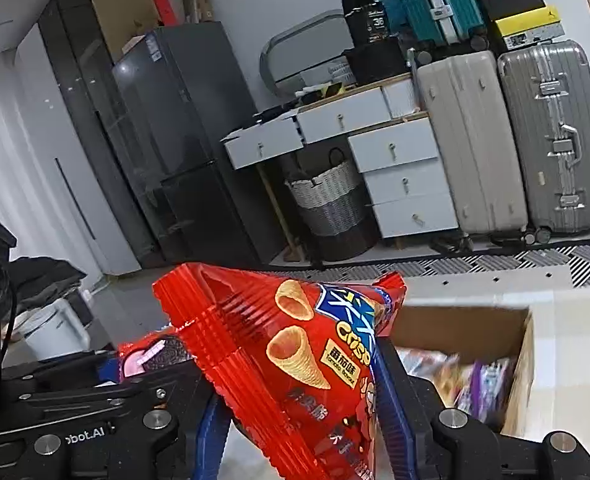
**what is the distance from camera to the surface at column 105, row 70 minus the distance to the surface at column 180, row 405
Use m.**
1.96

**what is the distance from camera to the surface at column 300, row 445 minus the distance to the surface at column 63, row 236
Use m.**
-2.95

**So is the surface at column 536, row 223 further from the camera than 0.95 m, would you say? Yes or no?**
Yes.

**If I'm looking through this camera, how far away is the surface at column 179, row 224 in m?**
2.32

